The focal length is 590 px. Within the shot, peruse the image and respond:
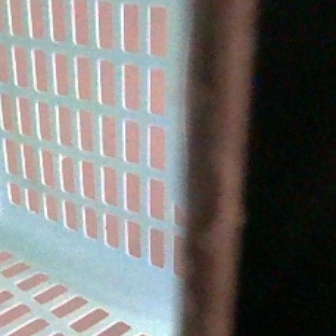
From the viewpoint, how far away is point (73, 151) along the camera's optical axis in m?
0.297

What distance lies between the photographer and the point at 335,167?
0.086 m

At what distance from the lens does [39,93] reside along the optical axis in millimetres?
298

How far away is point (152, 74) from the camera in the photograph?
0.254 meters

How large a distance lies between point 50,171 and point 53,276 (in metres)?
0.056

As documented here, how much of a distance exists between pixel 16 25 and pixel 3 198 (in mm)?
99

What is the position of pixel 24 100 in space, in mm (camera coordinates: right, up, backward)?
(-73, 34, -306)

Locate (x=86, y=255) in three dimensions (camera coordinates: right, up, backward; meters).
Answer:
(-0.043, -0.047, -0.311)

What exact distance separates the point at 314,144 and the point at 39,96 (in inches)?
9.10

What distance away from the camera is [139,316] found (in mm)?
289

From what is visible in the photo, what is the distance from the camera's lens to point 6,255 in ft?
1.082

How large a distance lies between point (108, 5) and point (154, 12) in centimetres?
2.4

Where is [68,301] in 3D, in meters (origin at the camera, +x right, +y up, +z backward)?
(-0.050, -0.068, -0.298)

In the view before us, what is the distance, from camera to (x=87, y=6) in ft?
0.866

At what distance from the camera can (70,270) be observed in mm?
316

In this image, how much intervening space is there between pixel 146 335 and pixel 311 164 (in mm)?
210

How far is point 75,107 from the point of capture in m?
0.286

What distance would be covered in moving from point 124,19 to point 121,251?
0.113 metres
